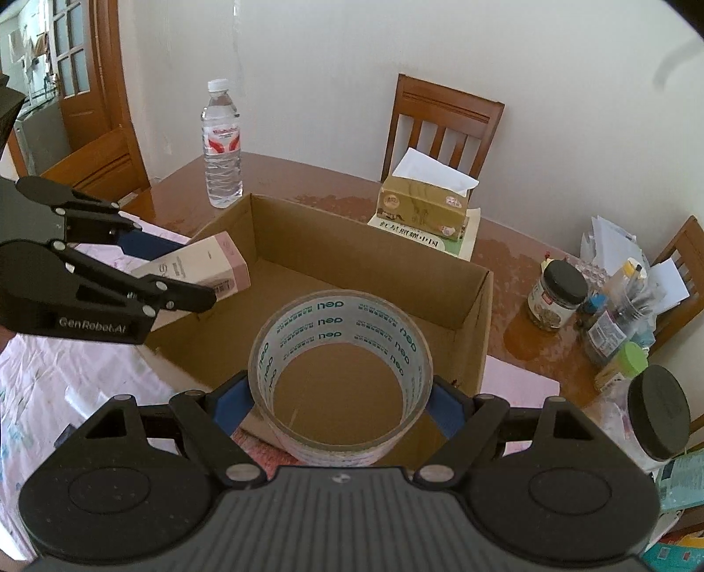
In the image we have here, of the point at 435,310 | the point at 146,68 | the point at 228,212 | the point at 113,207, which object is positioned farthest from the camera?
the point at 146,68

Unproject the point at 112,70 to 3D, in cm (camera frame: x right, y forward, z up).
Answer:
(-132.3, 118.0, 134.7)

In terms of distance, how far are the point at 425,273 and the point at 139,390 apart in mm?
337

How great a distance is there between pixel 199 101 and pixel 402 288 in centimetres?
162.2

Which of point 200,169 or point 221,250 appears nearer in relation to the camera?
point 221,250

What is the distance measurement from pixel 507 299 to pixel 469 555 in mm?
461

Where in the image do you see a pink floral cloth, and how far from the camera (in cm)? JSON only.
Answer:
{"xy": [66, 374], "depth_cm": 28.8}

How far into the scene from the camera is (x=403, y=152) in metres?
1.140

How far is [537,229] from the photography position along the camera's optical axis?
1123 mm

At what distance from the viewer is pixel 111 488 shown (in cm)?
4.2

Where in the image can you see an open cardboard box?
(475, 317)

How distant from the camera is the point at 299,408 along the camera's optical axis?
0.308 m

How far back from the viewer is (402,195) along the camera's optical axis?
451 mm

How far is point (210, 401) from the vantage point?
0.319 ft

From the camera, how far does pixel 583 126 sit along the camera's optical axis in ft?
2.526

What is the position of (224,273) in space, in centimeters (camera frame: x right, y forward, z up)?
(-7.4, 19.9, 1.8)

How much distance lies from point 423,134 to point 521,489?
48.72 inches

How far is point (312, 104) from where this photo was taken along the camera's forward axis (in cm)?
117.4

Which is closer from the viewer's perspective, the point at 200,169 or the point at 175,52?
the point at 200,169
